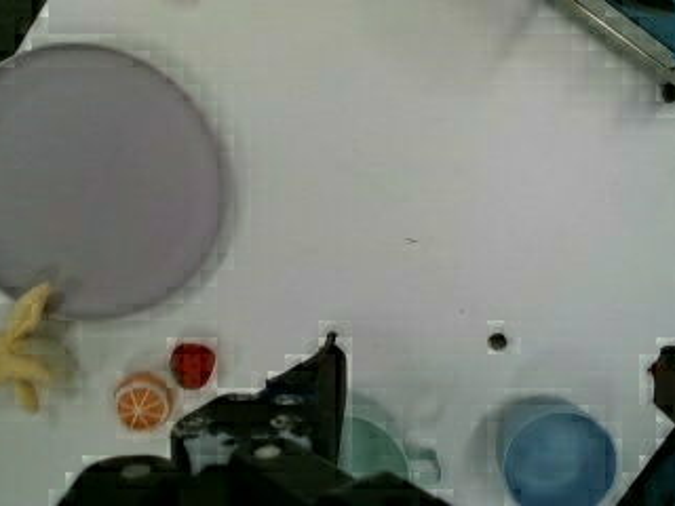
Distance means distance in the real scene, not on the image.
[request] If I drew a straight line from the spot at (x=311, y=51) to the spot at (x=498, y=178), how long would it be?
[reply] 18.7 cm
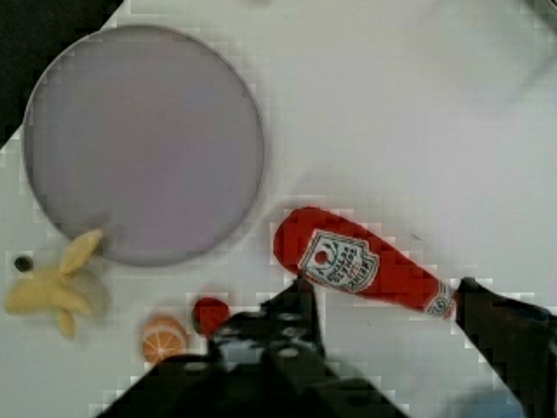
[request] If I drew a straight line from the spot at (x=96, y=143) to the spot at (x=105, y=350), how long would it be?
[reply] 21.3 cm
